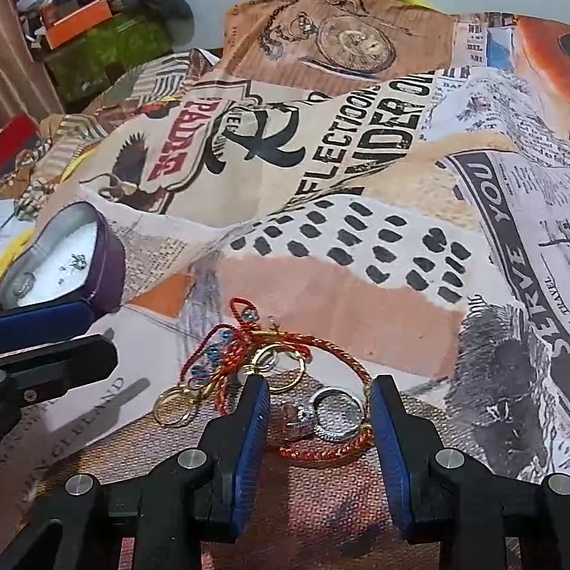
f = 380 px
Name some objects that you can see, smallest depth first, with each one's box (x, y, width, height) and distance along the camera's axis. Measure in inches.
silver ring: [303, 387, 62, 56], 4.9 in
gold ring: [152, 380, 63, 48], 5.5 in
silver ring: [12, 271, 23, 28], 8.5 in

